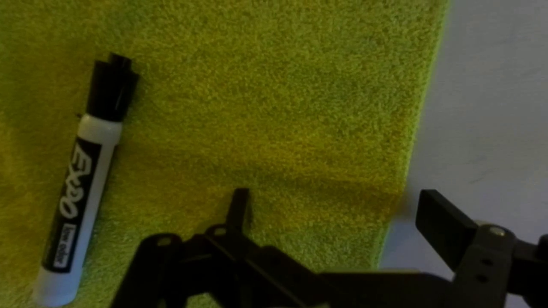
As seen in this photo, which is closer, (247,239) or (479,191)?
(247,239)

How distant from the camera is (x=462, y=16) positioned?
0.488 feet

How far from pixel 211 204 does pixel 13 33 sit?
120mm

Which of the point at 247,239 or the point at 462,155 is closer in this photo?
the point at 247,239

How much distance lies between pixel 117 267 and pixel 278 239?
87 millimetres

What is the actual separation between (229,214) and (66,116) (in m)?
0.095

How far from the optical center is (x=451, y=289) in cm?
7.8

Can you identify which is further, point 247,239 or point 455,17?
point 455,17

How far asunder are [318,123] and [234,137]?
0.041 metres

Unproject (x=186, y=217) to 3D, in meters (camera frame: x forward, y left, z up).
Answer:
(0.160, 0.045, -0.031)

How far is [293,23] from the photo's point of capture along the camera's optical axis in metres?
0.146

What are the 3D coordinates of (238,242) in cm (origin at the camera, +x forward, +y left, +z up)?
(10.8, 1.3, -3.0)

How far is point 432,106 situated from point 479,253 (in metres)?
0.083

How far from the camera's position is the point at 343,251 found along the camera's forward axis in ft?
0.537

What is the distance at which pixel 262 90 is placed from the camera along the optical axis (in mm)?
150

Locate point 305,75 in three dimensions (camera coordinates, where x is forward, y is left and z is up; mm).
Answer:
(149, -14, 38)

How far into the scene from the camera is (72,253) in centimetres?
15.0

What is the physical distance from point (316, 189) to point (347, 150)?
25mm

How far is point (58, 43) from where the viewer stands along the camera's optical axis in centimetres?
14.5

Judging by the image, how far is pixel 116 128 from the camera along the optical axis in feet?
0.475

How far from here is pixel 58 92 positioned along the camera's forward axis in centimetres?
14.9
